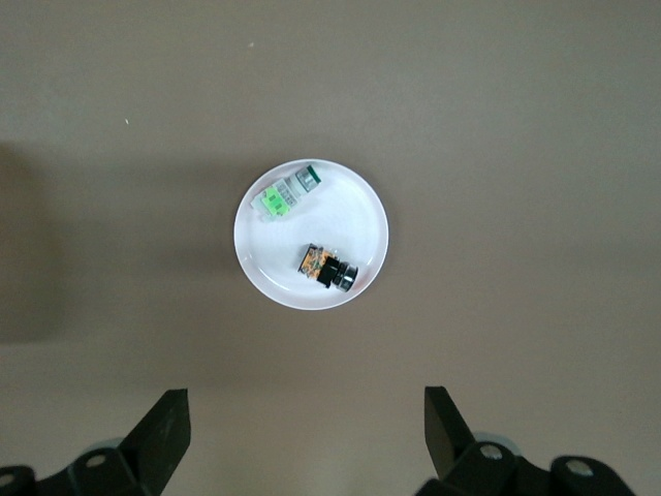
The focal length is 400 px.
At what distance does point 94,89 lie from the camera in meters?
0.446

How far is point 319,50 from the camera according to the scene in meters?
0.440

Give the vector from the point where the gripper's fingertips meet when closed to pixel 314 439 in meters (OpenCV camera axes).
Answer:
(-0.016, 0.213, 0.408)

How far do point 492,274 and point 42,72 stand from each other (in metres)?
0.579

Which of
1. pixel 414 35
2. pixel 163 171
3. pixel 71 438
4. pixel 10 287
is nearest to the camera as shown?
pixel 414 35

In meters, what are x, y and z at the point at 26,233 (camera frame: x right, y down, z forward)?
(-0.376, -0.020, 0.486)

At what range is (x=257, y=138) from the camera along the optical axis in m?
0.464

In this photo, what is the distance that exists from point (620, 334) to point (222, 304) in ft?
1.757

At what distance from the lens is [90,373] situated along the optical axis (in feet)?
1.764

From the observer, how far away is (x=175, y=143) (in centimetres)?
46.3

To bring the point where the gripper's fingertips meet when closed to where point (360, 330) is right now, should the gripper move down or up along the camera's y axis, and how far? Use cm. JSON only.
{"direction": "down", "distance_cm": 4.7}

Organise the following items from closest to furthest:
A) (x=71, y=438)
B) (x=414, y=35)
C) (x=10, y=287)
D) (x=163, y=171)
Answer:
1. (x=414, y=35)
2. (x=163, y=171)
3. (x=10, y=287)
4. (x=71, y=438)

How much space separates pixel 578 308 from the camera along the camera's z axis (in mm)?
527

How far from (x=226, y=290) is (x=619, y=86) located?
0.527m

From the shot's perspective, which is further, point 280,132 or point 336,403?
point 336,403

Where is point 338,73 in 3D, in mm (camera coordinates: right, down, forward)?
(6, -197, 447)

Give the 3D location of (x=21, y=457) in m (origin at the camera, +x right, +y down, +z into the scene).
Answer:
(-0.447, 0.297, 0.569)

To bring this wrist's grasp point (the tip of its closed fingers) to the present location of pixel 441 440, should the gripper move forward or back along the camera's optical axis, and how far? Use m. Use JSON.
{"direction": "back", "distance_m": 0.041}

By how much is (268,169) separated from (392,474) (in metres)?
0.475

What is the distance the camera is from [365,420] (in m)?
0.565

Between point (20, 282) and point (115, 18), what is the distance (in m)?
0.342

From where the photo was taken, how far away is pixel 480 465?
3.88 inches

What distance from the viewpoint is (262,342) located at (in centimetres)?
53.1

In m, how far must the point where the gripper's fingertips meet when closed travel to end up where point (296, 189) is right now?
0.317

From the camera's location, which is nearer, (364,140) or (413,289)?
(364,140)

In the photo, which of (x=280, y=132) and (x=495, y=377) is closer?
(x=280, y=132)

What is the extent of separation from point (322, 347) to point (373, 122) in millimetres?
294
